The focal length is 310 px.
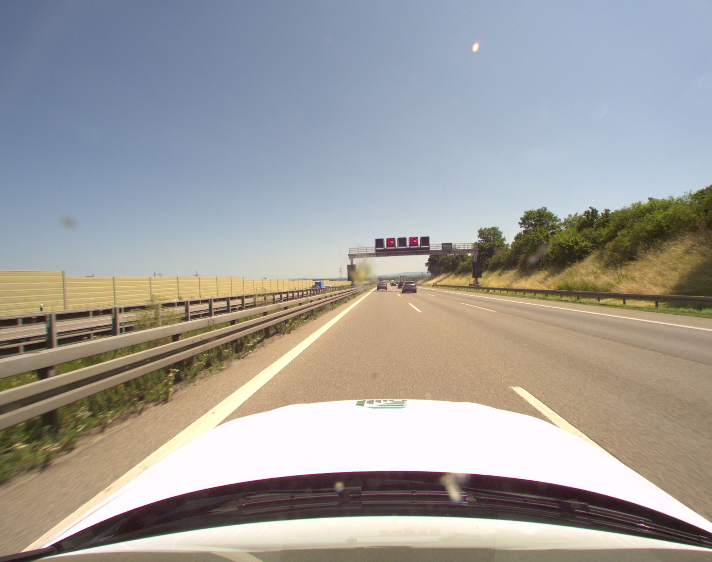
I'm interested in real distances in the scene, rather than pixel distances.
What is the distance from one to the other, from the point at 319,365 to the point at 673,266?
978 inches

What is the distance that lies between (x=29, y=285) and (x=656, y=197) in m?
52.2

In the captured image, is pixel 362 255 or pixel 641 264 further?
pixel 362 255

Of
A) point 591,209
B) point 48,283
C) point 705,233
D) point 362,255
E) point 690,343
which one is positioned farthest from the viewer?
point 362,255

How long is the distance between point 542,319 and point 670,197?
2472 cm

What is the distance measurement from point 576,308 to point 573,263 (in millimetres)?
20433

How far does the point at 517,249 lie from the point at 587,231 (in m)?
16.1

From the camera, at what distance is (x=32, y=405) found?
9.75ft

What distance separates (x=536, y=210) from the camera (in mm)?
48514

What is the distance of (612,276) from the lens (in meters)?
22.7

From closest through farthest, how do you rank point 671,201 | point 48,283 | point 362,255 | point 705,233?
point 705,233 < point 671,201 < point 48,283 < point 362,255

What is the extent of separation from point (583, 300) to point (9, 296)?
4071 centimetres

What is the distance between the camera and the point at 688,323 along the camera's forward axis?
941 cm

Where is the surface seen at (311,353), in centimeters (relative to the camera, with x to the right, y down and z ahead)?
(-91, 153, 678)

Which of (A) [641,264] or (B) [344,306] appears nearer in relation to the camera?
(B) [344,306]

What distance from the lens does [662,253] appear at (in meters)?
21.0

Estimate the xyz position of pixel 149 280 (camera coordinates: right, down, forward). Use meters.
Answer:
(-24.40, -0.08, 39.33)

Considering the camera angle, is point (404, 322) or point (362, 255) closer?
point (404, 322)

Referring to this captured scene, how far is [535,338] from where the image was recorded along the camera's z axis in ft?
25.1

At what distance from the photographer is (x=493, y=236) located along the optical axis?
243 ft

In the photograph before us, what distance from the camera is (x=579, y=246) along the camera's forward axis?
30.7 metres

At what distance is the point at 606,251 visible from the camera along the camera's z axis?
25.3 meters

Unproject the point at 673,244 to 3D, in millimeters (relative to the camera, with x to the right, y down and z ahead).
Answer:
(22860, -2561, 20972)
